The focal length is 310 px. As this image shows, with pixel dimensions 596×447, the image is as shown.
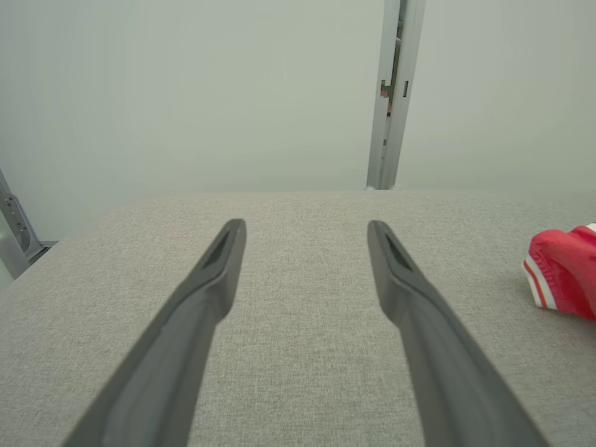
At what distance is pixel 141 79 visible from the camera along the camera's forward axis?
654mm

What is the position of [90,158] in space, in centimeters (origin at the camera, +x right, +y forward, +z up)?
(-52.2, 74.4, 16.5)

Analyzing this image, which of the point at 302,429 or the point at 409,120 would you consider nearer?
the point at 302,429

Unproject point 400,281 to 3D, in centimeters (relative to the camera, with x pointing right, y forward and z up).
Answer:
(2.7, 7.9, -1.5)

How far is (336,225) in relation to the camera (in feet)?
1.24

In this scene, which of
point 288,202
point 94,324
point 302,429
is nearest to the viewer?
point 302,429

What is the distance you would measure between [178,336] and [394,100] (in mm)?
739

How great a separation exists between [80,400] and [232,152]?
0.62 meters

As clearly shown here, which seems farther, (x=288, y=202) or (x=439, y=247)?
(x=288, y=202)

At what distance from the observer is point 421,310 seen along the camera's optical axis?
0.07 m

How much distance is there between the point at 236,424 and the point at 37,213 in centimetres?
95.3

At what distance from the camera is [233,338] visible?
24.3 centimetres

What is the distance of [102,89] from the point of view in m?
0.66

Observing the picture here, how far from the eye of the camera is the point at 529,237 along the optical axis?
0.35 metres

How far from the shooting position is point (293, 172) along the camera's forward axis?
0.78 meters

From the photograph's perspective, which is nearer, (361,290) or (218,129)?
(361,290)

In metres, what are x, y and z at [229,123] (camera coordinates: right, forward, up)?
(-0.161, 0.708, 0.237)

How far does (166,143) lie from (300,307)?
62.7 cm

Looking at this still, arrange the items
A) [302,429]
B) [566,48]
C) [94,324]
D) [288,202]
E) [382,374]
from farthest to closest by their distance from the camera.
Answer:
[566,48] > [288,202] > [94,324] > [382,374] > [302,429]

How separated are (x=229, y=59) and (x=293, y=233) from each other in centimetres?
47.9

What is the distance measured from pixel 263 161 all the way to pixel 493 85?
0.56 m

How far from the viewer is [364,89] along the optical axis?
2.212ft

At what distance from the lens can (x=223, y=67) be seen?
25.40 inches
